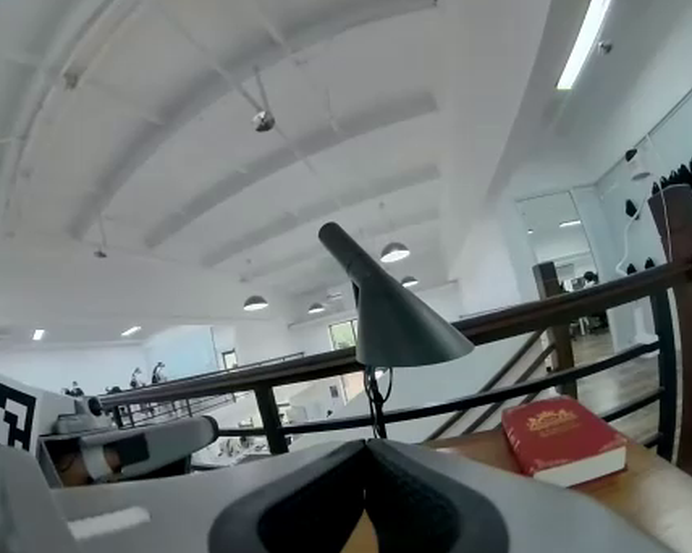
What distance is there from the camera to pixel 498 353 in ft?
6.076

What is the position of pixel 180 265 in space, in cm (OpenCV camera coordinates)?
(-393.1, -36.0, 537.6)

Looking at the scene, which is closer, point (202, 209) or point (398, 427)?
point (398, 427)

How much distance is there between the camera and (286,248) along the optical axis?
20.673 ft

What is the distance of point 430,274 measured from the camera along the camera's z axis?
7.520 metres

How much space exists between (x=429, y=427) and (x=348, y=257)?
2122mm

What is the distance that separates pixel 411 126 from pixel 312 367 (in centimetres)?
389.7

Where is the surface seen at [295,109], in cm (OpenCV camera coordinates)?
(-65.6, -213.1, 290.2)

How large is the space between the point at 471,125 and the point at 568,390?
276.4 centimetres

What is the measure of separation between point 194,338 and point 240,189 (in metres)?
5.726

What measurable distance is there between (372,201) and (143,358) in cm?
979.2

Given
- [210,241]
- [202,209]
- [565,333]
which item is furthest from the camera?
[210,241]

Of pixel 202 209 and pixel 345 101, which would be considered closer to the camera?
pixel 345 101

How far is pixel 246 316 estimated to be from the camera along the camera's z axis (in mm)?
7083

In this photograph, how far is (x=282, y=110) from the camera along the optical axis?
2.871 meters

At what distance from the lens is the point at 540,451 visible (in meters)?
0.289

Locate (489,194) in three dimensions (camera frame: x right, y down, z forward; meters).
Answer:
(1.600, -0.983, 2.540)

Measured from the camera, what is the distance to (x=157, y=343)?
7671 millimetres

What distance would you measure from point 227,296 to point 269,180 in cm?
393.3

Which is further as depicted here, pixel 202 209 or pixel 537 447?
pixel 202 209

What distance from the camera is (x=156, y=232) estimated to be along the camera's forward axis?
4.357m

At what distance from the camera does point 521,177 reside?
3070 millimetres

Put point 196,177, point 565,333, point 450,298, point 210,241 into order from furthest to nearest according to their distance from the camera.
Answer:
point 450,298 → point 210,241 → point 196,177 → point 565,333
